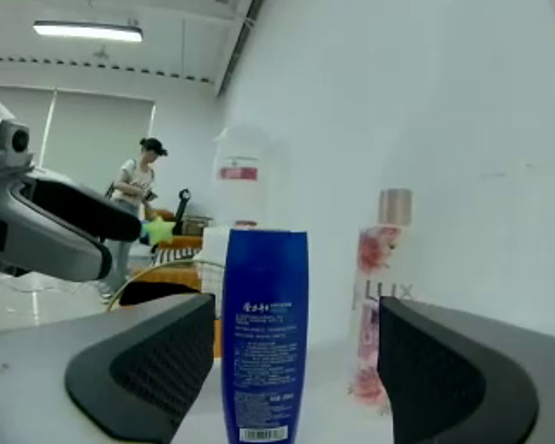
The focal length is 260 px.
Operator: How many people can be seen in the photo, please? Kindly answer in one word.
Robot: One
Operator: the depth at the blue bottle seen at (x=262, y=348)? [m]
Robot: 0.16
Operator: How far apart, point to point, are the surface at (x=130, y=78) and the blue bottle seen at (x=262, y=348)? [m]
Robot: 4.32
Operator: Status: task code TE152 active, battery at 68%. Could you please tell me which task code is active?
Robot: Task code TE152
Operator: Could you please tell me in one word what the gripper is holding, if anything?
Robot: Nothing
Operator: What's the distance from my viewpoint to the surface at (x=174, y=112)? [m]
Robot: 3.51
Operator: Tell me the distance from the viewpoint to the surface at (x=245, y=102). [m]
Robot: 1.93
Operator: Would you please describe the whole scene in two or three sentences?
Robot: Two dark gripper fingers are open in front of a pale surface, with a blue container bearing white print between them. A pink floral bottle marked LUX and a white bottle with a red label stand further back near a white wall. In the background, a person in a dark cap and light top stands in a bright room, and part of a robot arm is visible on the left.
